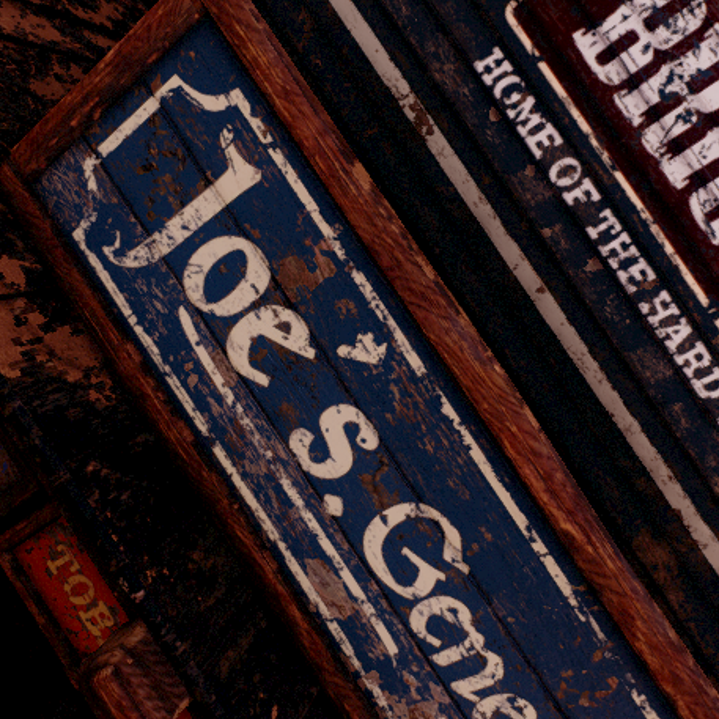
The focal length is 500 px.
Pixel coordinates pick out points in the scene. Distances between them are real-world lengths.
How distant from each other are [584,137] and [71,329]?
9.27 ft

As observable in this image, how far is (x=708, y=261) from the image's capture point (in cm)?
286

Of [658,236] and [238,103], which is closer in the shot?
[238,103]

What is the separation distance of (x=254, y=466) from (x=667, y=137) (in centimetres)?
288

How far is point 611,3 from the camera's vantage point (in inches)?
107

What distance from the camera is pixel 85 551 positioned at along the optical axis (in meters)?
1.62

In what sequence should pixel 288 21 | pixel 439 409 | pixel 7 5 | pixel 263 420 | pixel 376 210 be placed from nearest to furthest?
1. pixel 376 210
2. pixel 439 409
3. pixel 263 420
4. pixel 7 5
5. pixel 288 21

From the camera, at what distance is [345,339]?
1.30 metres

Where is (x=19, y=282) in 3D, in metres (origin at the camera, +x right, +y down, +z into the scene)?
(-0.92, -0.21, 1.32)

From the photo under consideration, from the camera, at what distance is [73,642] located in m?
1.70

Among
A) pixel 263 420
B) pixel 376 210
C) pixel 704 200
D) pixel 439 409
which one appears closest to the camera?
pixel 376 210

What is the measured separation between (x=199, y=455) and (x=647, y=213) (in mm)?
2774

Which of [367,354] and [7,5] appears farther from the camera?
[7,5]

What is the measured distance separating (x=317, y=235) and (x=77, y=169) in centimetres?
73

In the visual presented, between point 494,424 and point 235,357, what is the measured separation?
697 millimetres

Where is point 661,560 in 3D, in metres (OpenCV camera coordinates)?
(1.83, 1.22, 3.22)

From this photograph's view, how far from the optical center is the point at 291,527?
1426mm

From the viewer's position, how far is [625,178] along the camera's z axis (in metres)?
2.87

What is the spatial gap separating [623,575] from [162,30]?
5.75 feet

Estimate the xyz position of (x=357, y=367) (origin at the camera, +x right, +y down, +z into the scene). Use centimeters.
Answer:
(-1, 2, 130)

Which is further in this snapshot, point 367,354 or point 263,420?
point 263,420

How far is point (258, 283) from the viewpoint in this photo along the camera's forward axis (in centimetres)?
132

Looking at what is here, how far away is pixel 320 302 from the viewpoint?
1292mm
